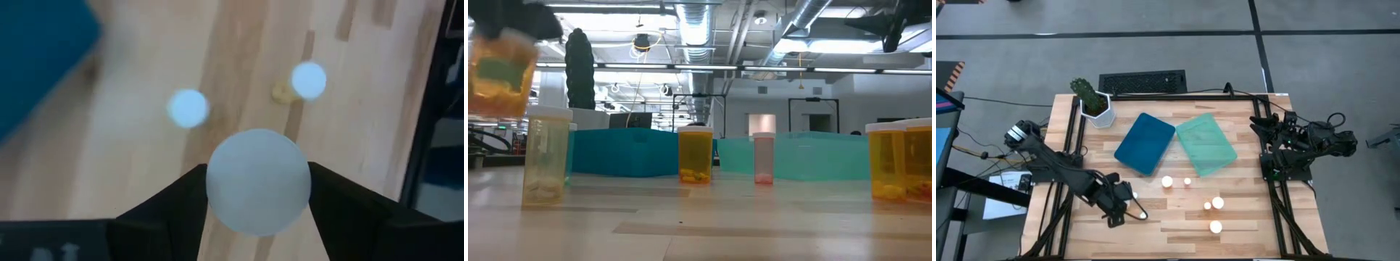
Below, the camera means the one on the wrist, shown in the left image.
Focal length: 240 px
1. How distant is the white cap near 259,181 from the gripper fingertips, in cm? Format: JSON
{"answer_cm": 1.4}
